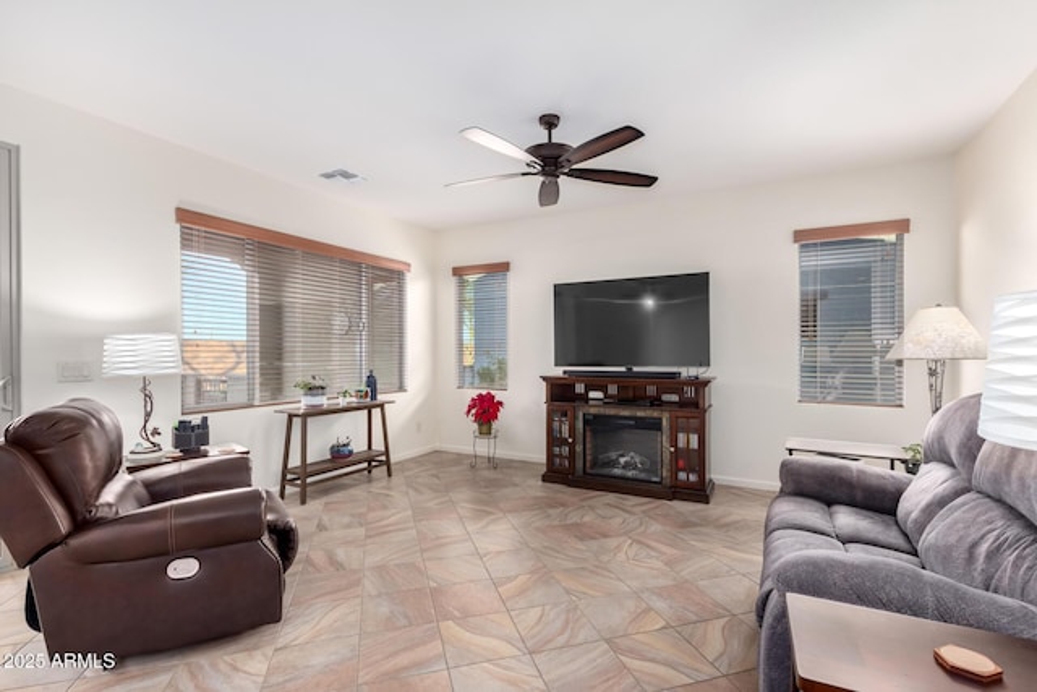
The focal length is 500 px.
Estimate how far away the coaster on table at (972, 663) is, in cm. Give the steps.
Edge pixels: (933, 652), (1003, 675)
Actual size ≈ 13.7 cm
Size in the image = √((1003 − 933)² + (675 − 652)²) = 74 px
Distance = focal length × actual size ÷ size in the image = 500 × 13.7 ÷ 74 = 92.6 cm
